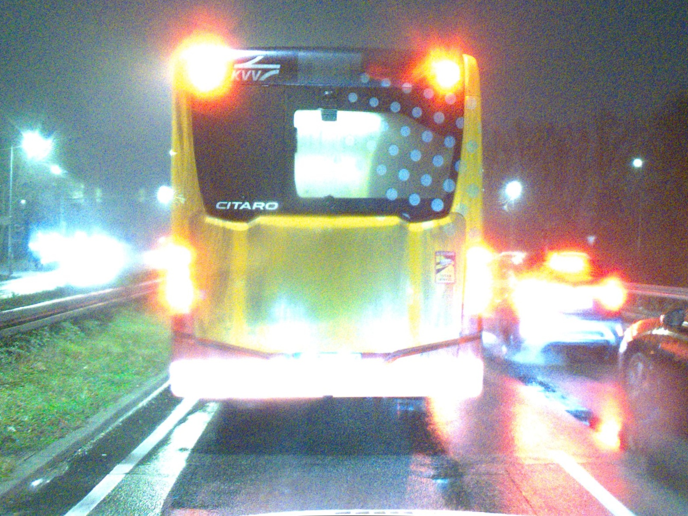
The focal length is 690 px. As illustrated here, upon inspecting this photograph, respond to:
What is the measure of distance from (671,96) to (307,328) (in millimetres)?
43637

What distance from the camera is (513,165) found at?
17.6 feet

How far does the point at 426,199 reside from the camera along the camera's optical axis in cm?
542

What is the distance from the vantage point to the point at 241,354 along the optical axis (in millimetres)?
5331

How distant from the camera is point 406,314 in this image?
5.39 meters

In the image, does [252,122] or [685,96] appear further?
[685,96]

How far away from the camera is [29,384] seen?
7.03 m

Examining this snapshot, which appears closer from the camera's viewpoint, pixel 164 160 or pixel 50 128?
pixel 164 160

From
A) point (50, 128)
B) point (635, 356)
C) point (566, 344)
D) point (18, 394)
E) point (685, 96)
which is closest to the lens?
point (18, 394)

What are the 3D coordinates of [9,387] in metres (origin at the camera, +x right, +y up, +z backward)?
(-3.25, -1.20, -6.79)

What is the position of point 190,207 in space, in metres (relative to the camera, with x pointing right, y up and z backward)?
(-1.18, 0.37, -5.36)

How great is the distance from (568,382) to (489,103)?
4365 mm

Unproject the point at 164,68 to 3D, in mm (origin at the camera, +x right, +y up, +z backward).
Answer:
(-1362, 1372, -5290)

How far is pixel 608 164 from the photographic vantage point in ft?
123

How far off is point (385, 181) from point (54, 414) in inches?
137

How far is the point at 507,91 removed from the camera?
539cm

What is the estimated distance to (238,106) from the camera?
17.6 feet

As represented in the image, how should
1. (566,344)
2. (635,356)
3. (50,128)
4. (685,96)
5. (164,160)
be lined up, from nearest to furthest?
(164,160)
(635,356)
(566,344)
(685,96)
(50,128)

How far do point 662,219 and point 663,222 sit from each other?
0.13 m

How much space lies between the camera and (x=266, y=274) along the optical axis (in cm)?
535

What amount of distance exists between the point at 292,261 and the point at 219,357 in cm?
90

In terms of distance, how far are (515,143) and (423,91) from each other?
823mm
